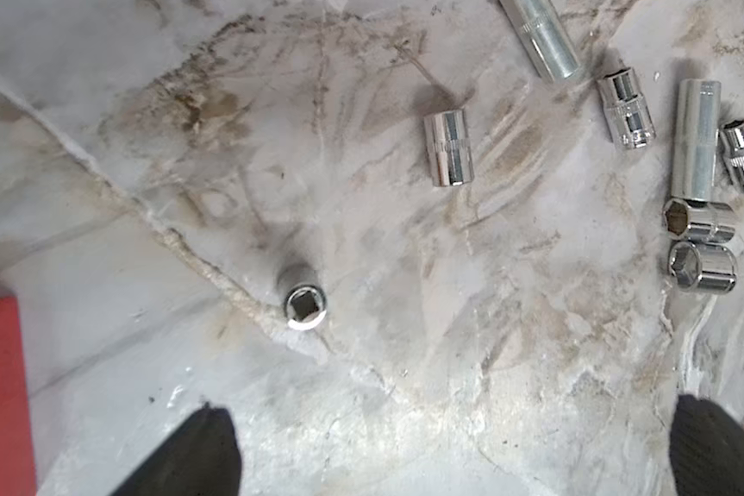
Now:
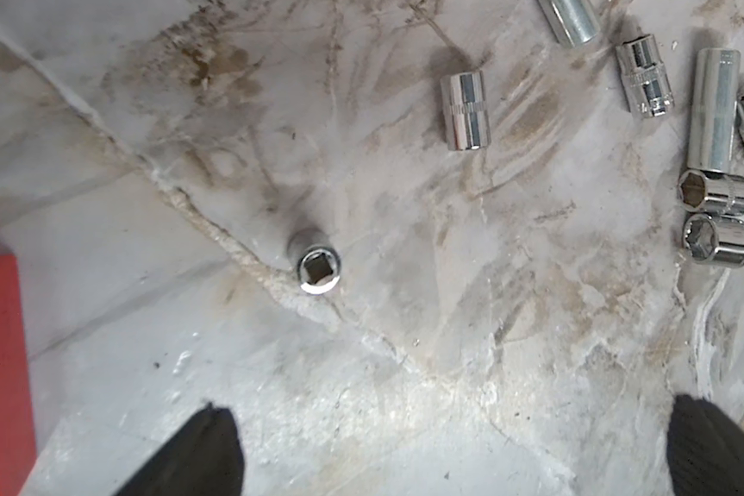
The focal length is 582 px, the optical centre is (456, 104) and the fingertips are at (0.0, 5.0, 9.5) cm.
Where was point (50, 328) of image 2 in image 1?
[49, 365]
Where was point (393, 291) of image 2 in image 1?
[381, 324]
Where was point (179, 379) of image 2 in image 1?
[173, 412]
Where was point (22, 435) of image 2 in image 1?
[22, 470]
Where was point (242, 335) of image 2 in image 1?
[234, 370]
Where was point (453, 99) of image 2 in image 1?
[437, 137]
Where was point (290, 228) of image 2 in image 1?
[279, 264]
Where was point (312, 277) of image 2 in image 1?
[298, 314]
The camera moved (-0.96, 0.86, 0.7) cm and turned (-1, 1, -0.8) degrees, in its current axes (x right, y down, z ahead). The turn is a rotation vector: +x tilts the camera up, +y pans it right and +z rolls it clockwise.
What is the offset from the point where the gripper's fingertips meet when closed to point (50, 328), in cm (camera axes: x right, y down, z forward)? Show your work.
In image 1: (49, 365)
Lens distortion: small, but non-square pixels can throw off triangulation
Depth ≈ 16.8 cm
Right of the camera ≈ -11.7 cm
Down from the camera ≈ 6.0 cm
Offset = (right, down, depth) - fingertips = (-11.7, 6.0, 16.8) - (0.0, 5.0, 9.5) = (-11.7, 1.0, 7.3) cm
If I closed now, would that point be between the fingertips? no
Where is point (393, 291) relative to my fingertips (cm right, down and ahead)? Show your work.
In image 1: (381, 324)
Lens distortion: small
Without the rotation = (381, 324) rotated by (1, -1, 0.8) degrees = (368, 312)
Shift in x = 368 - 393 = -25 px
Pixels from centre = 368 - 456 = -88 px
Depth = (focal length · move right - pixels from centre · move ahead) / shift = (582 · (-0.96) - (-88) · 0.7) / (-25) = (-558.72 - (-61.6)) / (-25) = -497.12 / (-25) = 19.9 cm
Right of the camera ≈ -2.1 cm
Down from the camera ≈ 6.0 cm
Offset = (right, down, depth) - fingertips = (-2.1, 6.0, 19.9) - (0.0, 5.0, 9.5) = (-2.1, 1.0, 10.4) cm
If I closed now, would that point be between the fingertips? no
